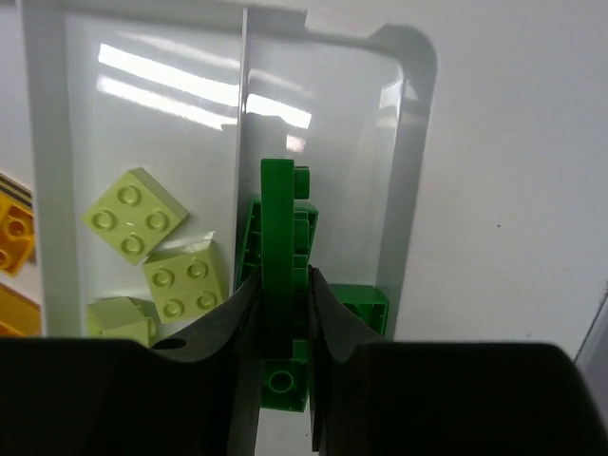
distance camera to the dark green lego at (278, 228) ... 11.9 cm
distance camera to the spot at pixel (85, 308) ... 19.1 cm
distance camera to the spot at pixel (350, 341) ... 7.7 cm
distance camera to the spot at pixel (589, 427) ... 3.0 cm
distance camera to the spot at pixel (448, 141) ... 19.7 cm
